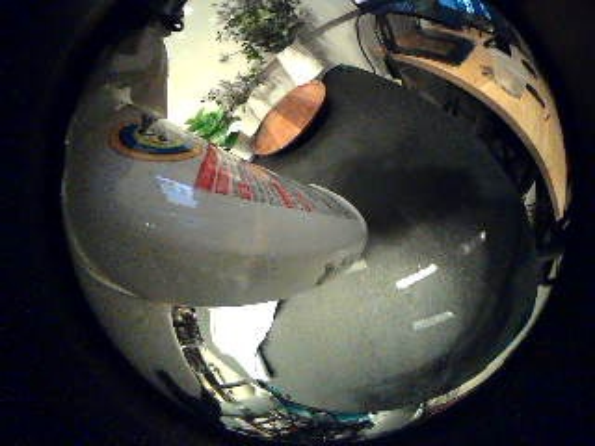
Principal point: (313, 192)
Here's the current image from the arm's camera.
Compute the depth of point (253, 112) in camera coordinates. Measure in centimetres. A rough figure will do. About 42 centimetres.
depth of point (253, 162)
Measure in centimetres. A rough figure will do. About 43 centimetres from the camera.
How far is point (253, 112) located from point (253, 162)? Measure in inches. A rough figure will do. Estimated: 7 inches.
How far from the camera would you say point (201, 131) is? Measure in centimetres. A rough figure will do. It's about 29 centimetres away.
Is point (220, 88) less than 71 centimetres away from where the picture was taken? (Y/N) Y
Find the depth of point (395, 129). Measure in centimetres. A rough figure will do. The depth is 20 centimetres.
